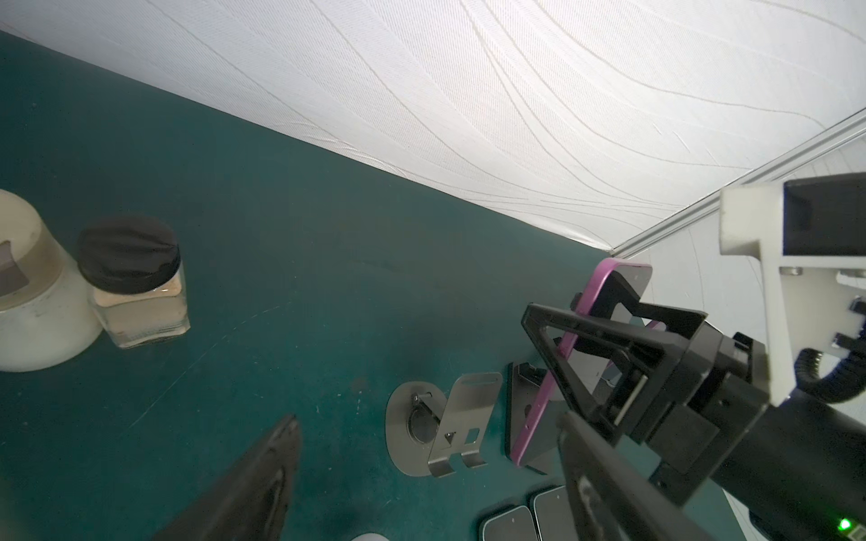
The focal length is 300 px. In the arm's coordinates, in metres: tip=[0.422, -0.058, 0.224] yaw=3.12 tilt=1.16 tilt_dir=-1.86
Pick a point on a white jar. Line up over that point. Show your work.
White jar: pixel (131, 265)
Going straight down, the gripper lands at: (281, 470)
Gap right in the image ~ -0.119 m
Gap up in the image ~ 0.079 m
Image right, in the arm's axes = (cos(yaw), sin(yaw)) = (cos(3.12), sin(3.12)) = (-1.000, 0.022)
Image up, in the arm's axes = (-sin(yaw), cos(yaw)) = (-0.022, -1.000)
Move = gap right * image right + gap up * image up = -0.119 * (-1.000, 0.022) + 0.079 * (-0.022, -1.000) = (0.117, -0.082) m
Target = tip + move = (0.422, -0.058) + (0.117, -0.082) = (0.539, -0.140) m
Distance to move = sqrt(0.117**2 + (-0.082)**2) = 0.143 m
Lined up to begin with (within 0.02 m)? 0.143 >= 0.02, so no
